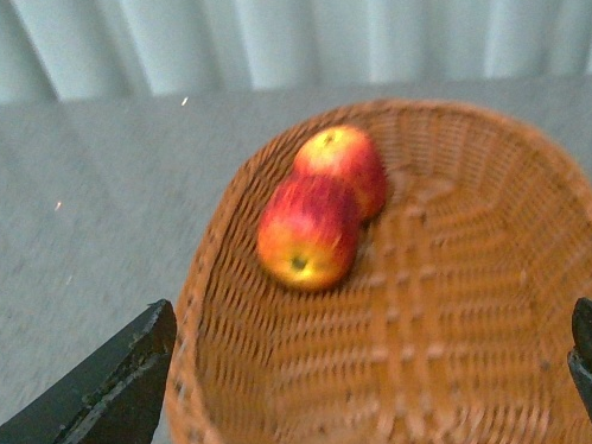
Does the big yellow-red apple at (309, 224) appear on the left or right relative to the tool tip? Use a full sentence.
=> To center on the big yellow-red apple at (309, 224), the arm must translate left.
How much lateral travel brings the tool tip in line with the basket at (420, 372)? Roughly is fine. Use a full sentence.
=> The side offset from the fingertips to the basket at (420, 372) works out to 2 inches right.
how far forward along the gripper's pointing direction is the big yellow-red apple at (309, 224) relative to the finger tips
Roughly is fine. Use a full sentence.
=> The along-axis distance from the fingertips to the big yellow-red apple at (309, 224) works out to 6 inches.
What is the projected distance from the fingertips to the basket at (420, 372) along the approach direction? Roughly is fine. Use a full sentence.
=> Counting only the direction the gripper points, the basket at (420, 372) is ahead of the jaw tips by 4 inches.
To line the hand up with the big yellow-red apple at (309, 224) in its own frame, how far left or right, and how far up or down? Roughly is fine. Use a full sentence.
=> It's 1 inch left and 3 inches down in the gripper's frame.
